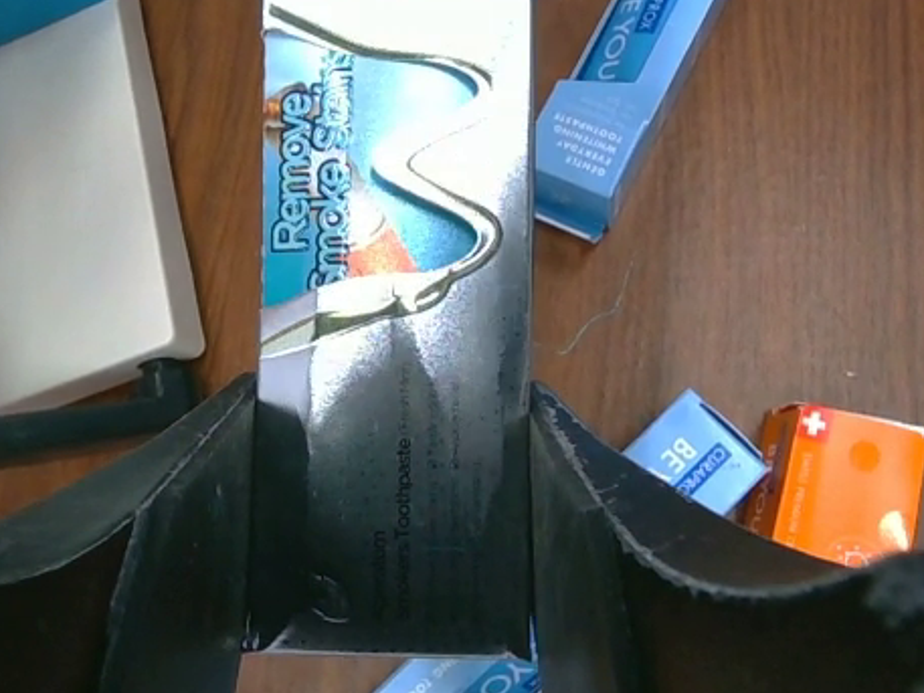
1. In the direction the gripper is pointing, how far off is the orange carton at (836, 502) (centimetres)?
I'd say 1.7 cm.
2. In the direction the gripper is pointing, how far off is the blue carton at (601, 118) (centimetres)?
I'd say 13.9 cm.
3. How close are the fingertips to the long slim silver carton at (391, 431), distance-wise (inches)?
Distance is 1.0 in.
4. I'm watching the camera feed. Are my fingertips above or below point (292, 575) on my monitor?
The fingertips appear above point (292, 575) in the image.
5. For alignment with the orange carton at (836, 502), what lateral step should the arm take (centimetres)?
I'd say 12.1 cm right.
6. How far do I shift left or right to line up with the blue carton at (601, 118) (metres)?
Around 0.066 m right.
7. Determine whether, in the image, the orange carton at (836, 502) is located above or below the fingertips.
In the image, the orange carton at (836, 502) is below the fingertips.
